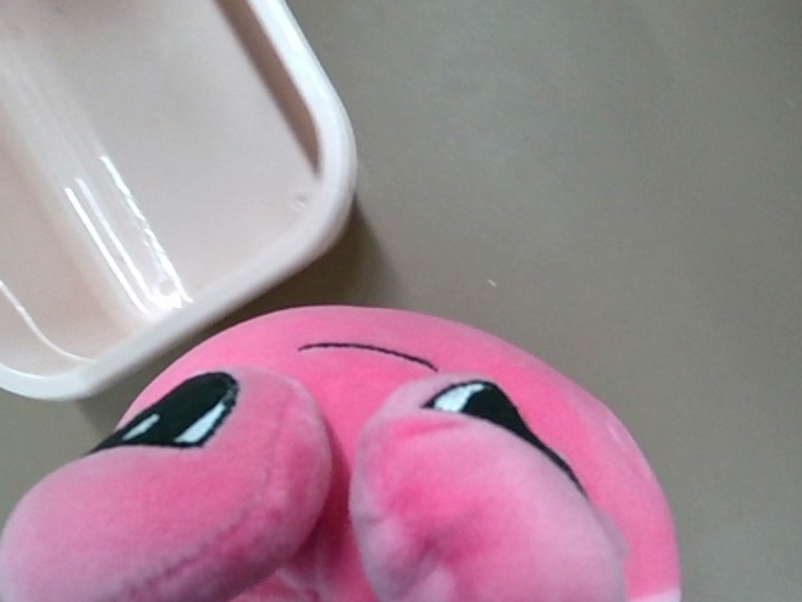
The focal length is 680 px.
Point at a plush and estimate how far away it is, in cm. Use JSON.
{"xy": [370, 467], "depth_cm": 15.0}
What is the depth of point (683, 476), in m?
0.47
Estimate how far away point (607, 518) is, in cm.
17.6
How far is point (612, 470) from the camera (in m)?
0.21
